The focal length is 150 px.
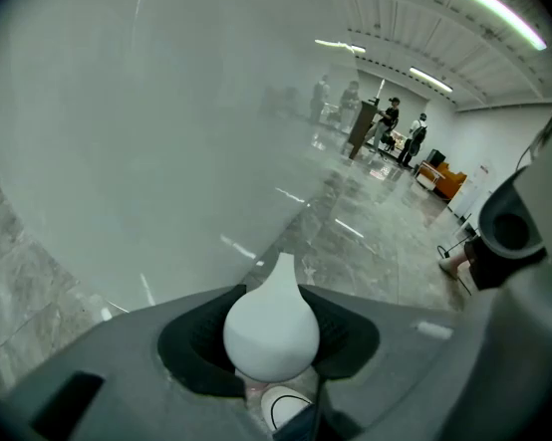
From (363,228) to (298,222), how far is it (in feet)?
1.226

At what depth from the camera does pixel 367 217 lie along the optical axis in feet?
2.707

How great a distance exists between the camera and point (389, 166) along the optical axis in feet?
8.502

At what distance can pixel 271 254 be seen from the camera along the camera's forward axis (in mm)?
487

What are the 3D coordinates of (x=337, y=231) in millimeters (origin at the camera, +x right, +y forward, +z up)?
(277, 659, -51)

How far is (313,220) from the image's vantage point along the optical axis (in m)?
0.673

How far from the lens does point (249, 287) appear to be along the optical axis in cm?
39.0

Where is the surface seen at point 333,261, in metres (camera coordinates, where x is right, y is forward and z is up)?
(0.210, 0.530, -0.151)

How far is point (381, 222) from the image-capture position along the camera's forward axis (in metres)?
0.828

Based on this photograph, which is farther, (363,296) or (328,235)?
(328,235)

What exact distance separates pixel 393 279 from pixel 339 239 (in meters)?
0.290

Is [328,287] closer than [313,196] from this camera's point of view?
Yes

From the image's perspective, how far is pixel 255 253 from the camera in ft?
1.367

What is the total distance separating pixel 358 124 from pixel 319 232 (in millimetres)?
1840

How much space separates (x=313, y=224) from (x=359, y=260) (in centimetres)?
24.1

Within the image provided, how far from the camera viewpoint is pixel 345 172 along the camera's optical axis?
1342mm

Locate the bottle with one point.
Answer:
(272,325)

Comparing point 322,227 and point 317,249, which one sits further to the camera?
point 322,227
